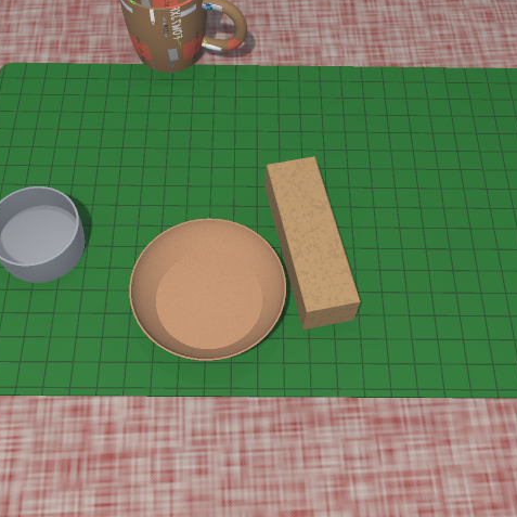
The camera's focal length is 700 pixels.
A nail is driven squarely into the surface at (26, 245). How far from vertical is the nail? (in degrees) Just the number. 0
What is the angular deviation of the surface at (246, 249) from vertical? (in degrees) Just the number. 40
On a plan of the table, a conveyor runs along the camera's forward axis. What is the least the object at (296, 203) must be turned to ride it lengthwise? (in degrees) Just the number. 15
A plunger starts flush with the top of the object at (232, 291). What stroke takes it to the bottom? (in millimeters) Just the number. 22
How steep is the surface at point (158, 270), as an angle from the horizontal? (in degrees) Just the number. 47
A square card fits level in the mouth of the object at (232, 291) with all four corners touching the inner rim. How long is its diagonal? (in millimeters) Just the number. 108
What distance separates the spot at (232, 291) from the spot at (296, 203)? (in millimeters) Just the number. 80
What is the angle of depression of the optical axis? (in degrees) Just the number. 62
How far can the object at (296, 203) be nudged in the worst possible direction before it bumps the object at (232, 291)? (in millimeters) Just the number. 7
